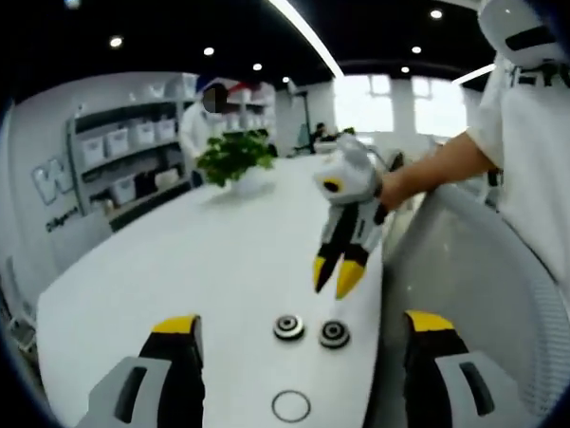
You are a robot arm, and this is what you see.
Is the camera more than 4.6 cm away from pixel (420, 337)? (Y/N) Y
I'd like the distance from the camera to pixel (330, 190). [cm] 25.7
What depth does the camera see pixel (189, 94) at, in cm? 208.6
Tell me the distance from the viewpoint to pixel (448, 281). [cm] 18.7
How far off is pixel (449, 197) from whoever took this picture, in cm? 22.3
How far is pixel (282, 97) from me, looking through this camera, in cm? 446.3
